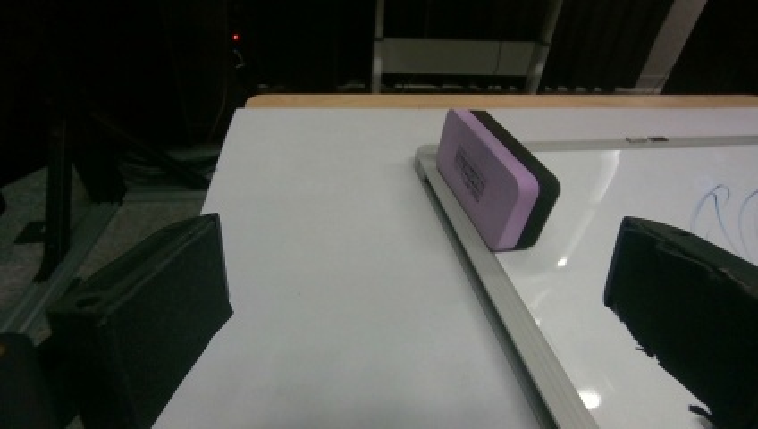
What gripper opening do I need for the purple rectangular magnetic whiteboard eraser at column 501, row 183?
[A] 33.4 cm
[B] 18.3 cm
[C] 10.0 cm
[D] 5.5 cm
D
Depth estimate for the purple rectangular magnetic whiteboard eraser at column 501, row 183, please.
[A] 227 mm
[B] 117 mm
A
